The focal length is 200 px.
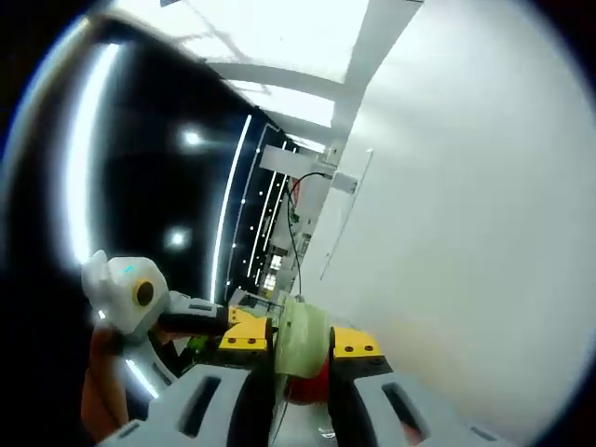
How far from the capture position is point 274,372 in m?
0.077

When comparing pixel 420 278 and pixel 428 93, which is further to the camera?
pixel 428 93

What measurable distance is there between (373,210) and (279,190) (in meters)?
5.442

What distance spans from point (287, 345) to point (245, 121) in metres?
4.267

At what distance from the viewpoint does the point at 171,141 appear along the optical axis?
209.8cm

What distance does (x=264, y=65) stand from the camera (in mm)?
1637

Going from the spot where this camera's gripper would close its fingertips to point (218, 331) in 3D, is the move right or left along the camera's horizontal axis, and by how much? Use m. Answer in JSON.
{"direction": "left", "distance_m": 0.107}

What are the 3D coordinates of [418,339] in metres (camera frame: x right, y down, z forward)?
(0.063, 0.064, 0.087)

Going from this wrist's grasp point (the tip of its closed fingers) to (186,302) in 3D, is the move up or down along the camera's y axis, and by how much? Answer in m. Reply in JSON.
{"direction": "down", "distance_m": 0.028}

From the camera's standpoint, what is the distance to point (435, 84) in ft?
0.438

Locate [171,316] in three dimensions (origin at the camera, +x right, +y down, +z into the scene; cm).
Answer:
(-14.4, 9.2, 15.6)

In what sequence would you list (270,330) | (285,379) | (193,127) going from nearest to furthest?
(285,379) → (270,330) → (193,127)

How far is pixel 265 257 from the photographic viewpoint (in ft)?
17.900

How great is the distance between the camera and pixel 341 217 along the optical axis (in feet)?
1.439

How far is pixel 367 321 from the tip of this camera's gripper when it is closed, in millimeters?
58

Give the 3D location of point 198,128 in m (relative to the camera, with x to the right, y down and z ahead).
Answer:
(-1.736, -1.583, 2.478)

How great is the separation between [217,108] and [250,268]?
4.255m

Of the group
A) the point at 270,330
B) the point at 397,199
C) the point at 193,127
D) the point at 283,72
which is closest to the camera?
the point at 270,330

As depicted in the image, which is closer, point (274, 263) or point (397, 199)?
point (397, 199)

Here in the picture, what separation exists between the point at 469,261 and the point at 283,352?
4.25 inches

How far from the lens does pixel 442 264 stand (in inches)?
3.69

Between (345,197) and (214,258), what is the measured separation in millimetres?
4216

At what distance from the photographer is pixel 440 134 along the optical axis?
12.4cm

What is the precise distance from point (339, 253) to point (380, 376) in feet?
0.974

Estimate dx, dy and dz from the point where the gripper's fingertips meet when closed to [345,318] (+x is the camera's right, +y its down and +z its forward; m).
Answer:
(0.031, 0.049, 0.081)

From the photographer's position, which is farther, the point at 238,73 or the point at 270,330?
the point at 238,73

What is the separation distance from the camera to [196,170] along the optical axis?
9.261 feet
